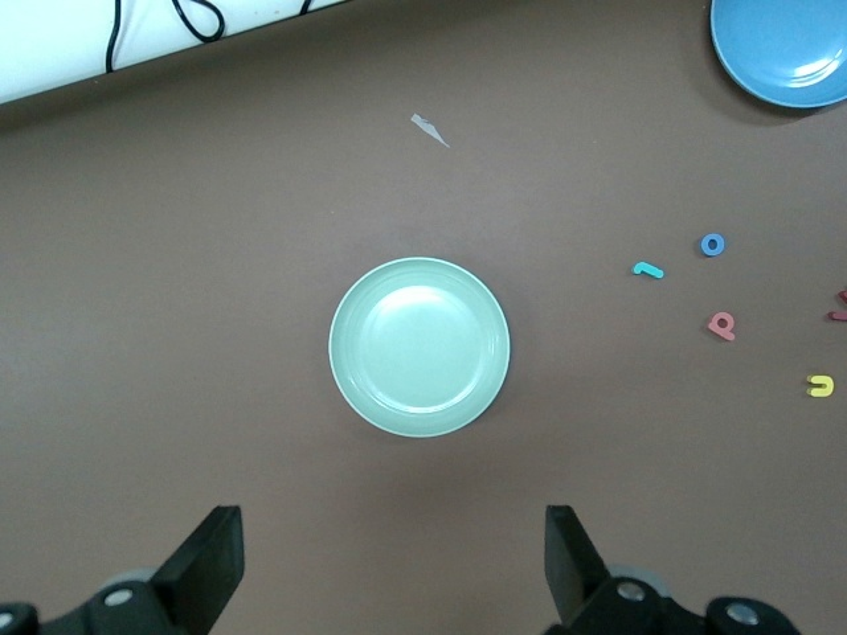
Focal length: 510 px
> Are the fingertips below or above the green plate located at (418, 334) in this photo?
below
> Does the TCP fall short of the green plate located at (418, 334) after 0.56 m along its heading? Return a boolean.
false
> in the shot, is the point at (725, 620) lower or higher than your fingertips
lower
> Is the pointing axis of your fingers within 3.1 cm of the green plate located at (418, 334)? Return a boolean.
true
